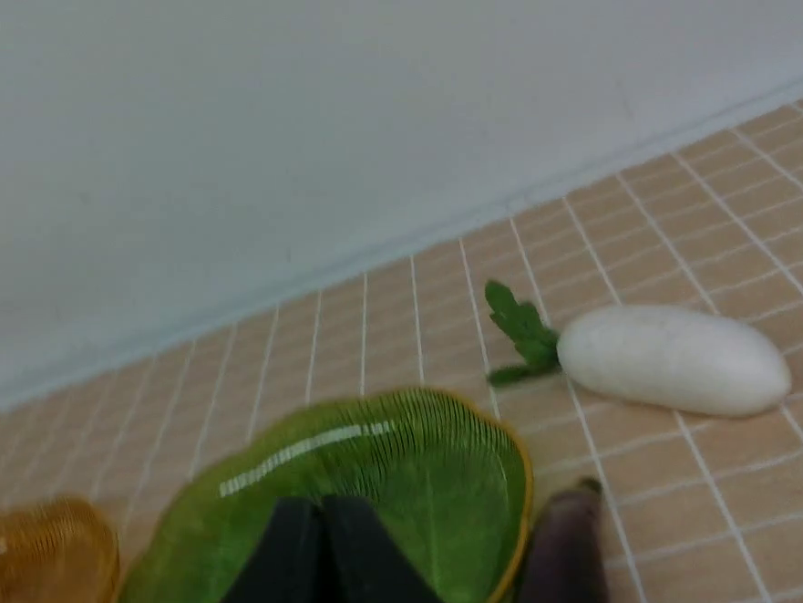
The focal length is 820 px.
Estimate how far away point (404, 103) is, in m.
0.60
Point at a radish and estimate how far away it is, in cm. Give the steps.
Position in the image: (671, 357)
Endpoints: (629, 400), (642, 305)
Size in the image = √((642 − 629)² + (400 − 305)²) = 96 px
Actual size ≈ 4.8 cm
Distance = focal length × actual size ÷ size in the image = 820 × 4.8 ÷ 96 = 41.0 cm
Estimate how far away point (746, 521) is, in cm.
35.6
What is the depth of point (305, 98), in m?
0.59
